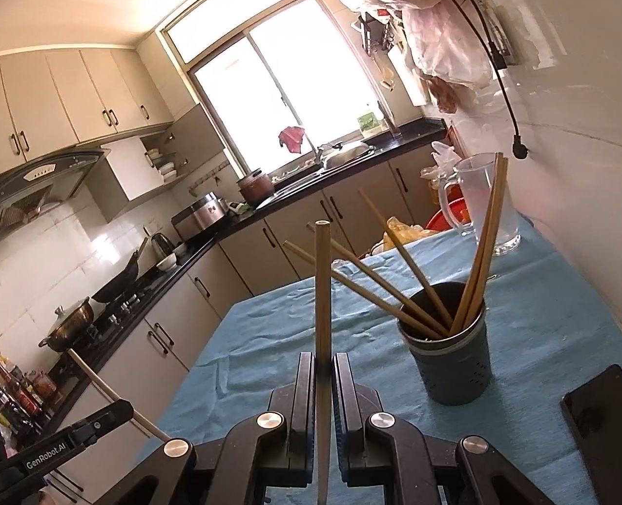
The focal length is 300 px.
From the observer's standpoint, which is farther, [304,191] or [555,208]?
[304,191]

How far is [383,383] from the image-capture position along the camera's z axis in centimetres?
31.9

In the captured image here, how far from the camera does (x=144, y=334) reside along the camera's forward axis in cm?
109.2

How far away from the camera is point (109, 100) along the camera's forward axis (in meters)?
1.44

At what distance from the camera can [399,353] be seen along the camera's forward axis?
1.141 feet

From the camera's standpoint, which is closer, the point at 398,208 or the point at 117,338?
the point at 117,338

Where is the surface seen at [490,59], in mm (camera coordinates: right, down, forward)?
(360, -411, 439)

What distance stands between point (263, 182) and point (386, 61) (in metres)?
1.13

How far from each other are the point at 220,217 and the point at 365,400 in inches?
71.70

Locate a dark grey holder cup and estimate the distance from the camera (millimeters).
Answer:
(453, 356), 212 millimeters

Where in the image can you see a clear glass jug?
[485, 205]

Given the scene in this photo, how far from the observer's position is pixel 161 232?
207.5 centimetres

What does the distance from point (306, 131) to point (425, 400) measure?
6.620 ft

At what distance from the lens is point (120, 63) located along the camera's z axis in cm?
159.2

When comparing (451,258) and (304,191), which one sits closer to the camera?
(451,258)

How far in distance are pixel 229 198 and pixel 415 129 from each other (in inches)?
56.15

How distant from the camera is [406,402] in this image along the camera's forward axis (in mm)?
279

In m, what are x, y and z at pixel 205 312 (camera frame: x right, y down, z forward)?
(-0.555, 0.305, 1.480)

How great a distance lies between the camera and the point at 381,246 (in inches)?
36.80
